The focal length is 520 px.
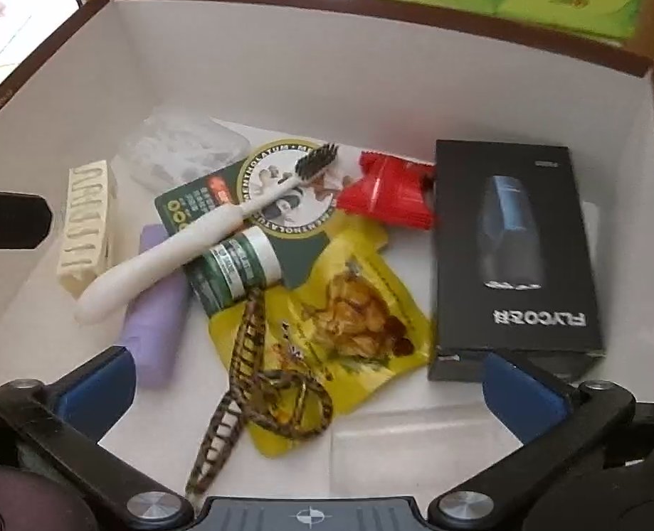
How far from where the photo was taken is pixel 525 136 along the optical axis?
288mm

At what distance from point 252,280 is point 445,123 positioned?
0.481ft

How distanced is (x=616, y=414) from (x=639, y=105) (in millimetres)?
222

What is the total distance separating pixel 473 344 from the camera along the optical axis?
0.226 meters

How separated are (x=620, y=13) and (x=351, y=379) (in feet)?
1.262

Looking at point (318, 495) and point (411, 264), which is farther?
point (411, 264)

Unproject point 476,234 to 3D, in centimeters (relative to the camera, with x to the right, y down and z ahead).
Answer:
(7.4, -1.4, 25.6)

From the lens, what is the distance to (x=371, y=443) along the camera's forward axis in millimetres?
252

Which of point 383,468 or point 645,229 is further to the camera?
point 383,468

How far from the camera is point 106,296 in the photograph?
260 mm

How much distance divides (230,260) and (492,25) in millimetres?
183

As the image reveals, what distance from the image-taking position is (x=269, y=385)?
0.860 feet

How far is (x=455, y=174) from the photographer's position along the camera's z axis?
0.914 feet

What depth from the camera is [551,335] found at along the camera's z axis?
0.224 m

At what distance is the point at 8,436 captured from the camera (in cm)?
7.4

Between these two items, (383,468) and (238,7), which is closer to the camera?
(383,468)

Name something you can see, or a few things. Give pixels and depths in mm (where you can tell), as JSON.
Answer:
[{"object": "leopard-print hair tie", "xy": [269, 394]}, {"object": "yellow snack pouch", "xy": [354, 302], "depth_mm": 272}, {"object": "green-capped jar", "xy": [237, 266], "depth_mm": 274}, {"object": "black boxed shaver", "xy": [514, 252], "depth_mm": 248}]

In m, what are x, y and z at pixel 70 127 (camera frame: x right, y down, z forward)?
(-0.171, -0.090, 0.317)
